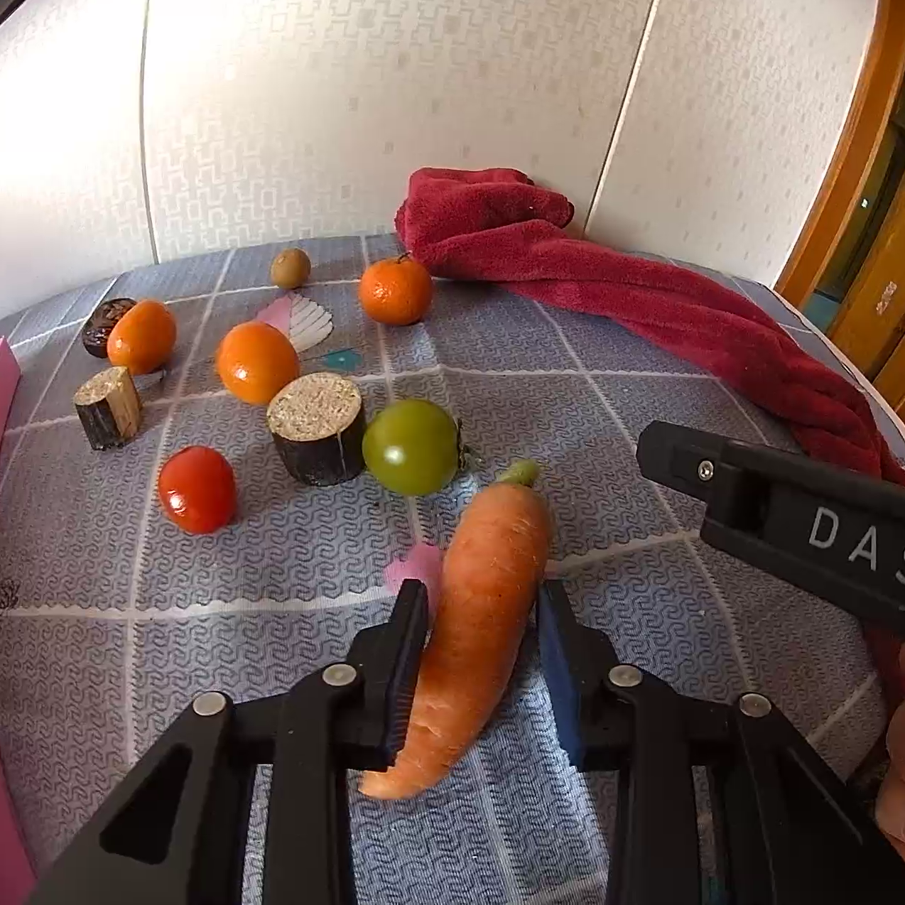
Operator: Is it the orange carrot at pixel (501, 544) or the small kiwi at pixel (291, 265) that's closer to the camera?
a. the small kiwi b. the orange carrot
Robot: b. the orange carrot
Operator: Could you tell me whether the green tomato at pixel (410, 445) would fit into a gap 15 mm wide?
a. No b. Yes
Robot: a. No
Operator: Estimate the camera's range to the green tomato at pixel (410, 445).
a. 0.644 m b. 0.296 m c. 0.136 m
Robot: c. 0.136 m
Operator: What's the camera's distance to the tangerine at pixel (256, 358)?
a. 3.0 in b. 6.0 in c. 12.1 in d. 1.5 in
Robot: b. 6.0 in
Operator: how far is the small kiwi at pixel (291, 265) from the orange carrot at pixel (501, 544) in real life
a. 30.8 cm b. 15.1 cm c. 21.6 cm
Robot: c. 21.6 cm
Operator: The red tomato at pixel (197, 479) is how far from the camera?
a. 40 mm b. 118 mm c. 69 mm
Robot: b. 118 mm
